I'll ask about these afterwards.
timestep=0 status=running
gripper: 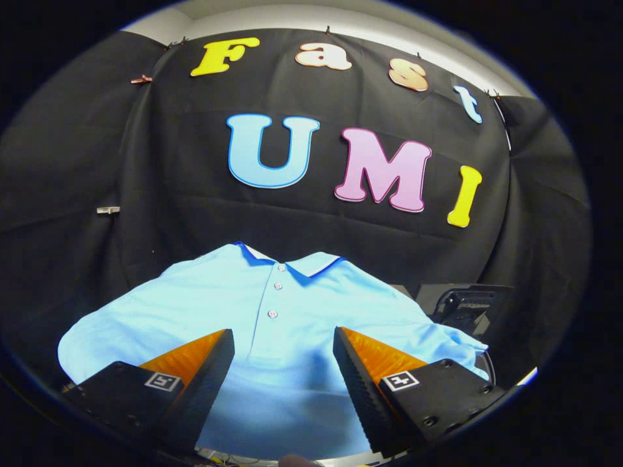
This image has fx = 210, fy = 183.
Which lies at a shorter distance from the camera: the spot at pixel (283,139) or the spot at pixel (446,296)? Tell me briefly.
The spot at pixel (446,296) sits closer.
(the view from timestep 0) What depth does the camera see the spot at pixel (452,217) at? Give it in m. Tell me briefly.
Approximately 0.870 metres.
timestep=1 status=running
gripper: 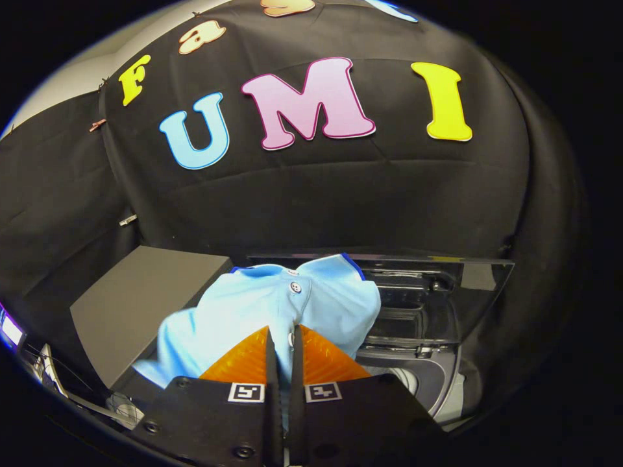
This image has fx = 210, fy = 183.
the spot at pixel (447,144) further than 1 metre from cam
No
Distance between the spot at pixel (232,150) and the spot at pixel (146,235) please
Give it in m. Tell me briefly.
roughly 0.994 metres
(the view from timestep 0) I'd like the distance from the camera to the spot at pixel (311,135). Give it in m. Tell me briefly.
The spot at pixel (311,135) sits about 0.764 metres away.
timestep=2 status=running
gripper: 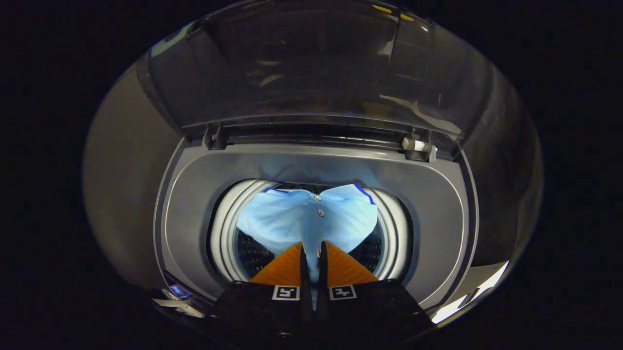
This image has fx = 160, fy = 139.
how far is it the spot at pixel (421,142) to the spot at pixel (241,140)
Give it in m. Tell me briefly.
I'd say 0.173 metres.
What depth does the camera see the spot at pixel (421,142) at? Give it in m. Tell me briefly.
The camera is 0.116 metres from the spot at pixel (421,142).
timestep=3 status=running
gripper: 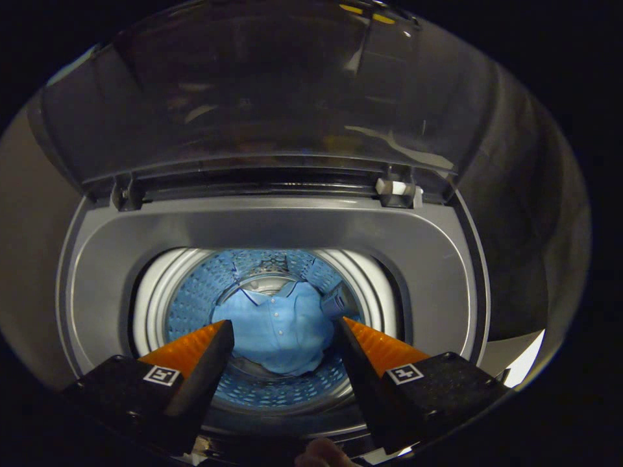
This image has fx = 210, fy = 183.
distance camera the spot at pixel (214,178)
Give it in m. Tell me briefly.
Looks like 0.132 metres.
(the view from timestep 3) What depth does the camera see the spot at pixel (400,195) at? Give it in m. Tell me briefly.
Depth: 0.133 metres.
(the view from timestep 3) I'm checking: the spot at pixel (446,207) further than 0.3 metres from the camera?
No
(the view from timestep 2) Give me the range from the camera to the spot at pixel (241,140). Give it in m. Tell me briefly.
The depth is 0.146 metres.
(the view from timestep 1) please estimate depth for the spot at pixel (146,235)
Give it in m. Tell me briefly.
Roughly 1.139 metres.
